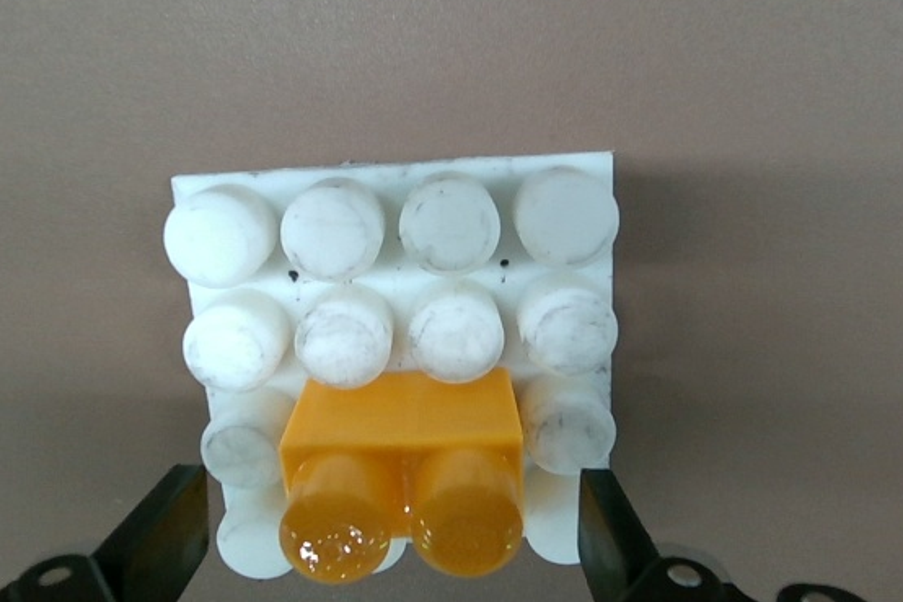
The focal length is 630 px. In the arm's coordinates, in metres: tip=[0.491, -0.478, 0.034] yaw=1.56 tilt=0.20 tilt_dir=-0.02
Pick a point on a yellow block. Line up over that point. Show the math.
Yellow block: pixel (401, 472)
Going straight down, the gripper lands at: (395, 482)
Offset right in the picture: about 0.002 m
Offset up in the picture: about 0.005 m
Picture right, in the arm's axes = (cos(yaw), sin(yaw)) = (cos(1.56), sin(1.56)) = (0.011, 1.000)
Picture up, in the arm's axes = (-sin(yaw), cos(yaw)) = (-1.000, 0.011)
Move = offset right * picture right + offset up * picture up = 0.002 * (0.011, 1.000) + 0.005 * (-1.000, 0.011) = (-0.005, 0.002) m
Target = tip + move = (0.491, -0.478) + (-0.005, 0.002) = (0.486, -0.476) m
Distance to move = sqrt((-0.005)^2 + 0.002^2) = 0.005 m
Lined up before moving (within 0.02 m)? 0.005 < 0.02, so yes
